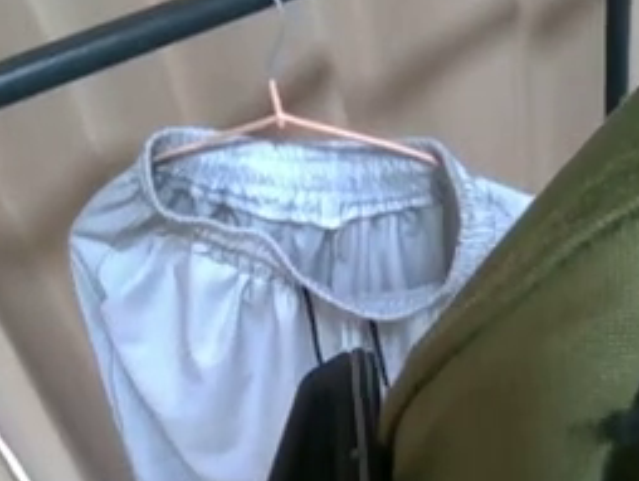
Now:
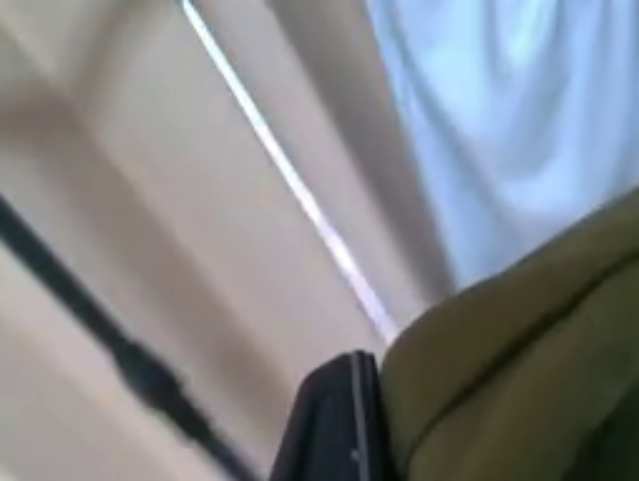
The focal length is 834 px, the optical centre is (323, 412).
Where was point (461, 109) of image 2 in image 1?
[159, 396]
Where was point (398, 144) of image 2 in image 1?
[104, 416]
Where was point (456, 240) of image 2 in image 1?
out of view
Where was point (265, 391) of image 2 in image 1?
out of view
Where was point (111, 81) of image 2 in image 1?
out of view
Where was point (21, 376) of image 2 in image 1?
out of view
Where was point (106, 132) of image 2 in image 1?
out of view
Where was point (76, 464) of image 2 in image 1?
out of view
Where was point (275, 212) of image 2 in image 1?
out of view
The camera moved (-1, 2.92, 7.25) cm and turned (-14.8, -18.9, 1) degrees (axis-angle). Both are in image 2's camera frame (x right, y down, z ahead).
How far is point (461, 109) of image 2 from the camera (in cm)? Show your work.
In image 1: (159, 396)
Lens distortion: small
Without the rotation = (159, 396) rotated by (14.8, 18.9, -1) degrees = (435, 174)
Disparity in y = 174 − 109 = 65 px
Pixels from centre = 174 − 412 = -238 px
Depth = (focal length × move down − pixels from centre × move ahead) / disparity = (834 × 2.92 − (-238) × 7.25) / 65 = (2435.28 − (-1725.5)) / 65 = 4160.78 / 65 = 64.0 cm
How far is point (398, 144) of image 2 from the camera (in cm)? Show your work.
In image 1: (104, 416)
Lens distortion: small
Without the rotation = (104, 416) rotated by (14.8, 18.9, -1) degrees = (381, 199)
Disparity in y = 199 − 144 = 55 px
Pixels from centre = 199 − 412 = -213 px
Depth = (focal length × move down − pixels from centre × move ahead) / disparity = (834 × 2.92 − (-213) × 7.25) / 55 = (2435.28 − (-1544.25)) / 55 = 3979.53 / 55 = 72.4 cm
